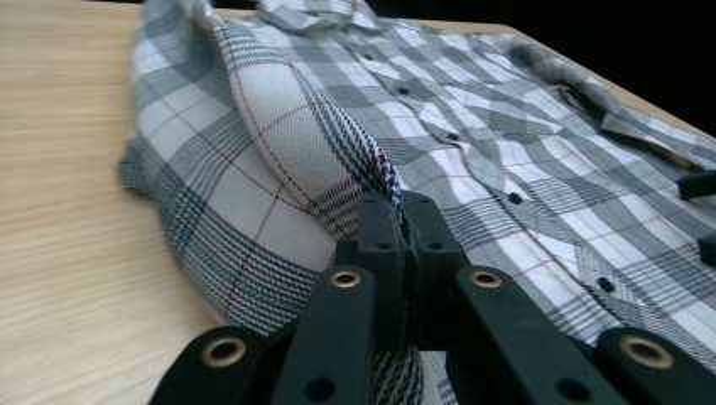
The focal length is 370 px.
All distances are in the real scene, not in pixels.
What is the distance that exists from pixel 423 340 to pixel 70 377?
151mm

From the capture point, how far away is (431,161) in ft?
0.970

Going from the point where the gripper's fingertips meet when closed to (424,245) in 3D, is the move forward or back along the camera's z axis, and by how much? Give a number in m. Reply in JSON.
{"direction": "back", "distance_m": 0.030}

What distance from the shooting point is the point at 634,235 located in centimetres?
29.1

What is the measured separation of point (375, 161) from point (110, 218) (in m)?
0.166

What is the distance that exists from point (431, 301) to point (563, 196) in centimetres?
27.4

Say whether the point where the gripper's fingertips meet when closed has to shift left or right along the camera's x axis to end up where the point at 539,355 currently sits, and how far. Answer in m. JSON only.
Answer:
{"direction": "right", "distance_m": 0.017}

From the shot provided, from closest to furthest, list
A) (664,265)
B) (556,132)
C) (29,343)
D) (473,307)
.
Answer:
(473,307) → (29,343) → (664,265) → (556,132)

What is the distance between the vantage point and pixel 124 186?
22.4 cm

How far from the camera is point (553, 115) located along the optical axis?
431 mm

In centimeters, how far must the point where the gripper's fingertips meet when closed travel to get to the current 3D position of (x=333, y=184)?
3.9

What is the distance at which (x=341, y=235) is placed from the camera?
5.74 inches

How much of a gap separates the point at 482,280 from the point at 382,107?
0.303 metres

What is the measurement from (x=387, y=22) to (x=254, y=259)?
50.0 centimetres

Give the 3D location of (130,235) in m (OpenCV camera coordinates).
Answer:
(-0.125, 0.018, 0.200)

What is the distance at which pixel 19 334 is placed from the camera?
0.155 meters

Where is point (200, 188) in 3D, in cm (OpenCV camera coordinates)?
(-7.5, -0.7, 17.3)

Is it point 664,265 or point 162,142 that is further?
point 664,265

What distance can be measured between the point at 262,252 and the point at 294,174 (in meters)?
0.035

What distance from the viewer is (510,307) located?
0.064 meters

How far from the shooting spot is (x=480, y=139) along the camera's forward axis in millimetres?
348

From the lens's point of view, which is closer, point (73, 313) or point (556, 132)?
point (73, 313)

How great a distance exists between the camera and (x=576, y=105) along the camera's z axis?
0.459 meters

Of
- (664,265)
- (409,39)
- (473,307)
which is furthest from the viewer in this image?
(409,39)

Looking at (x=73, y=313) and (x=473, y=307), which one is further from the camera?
(x=73, y=313)

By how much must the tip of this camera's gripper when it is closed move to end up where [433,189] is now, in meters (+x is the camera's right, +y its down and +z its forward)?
(0.046, -0.017, 0.161)

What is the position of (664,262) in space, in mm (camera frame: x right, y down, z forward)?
(231, 45, 275)
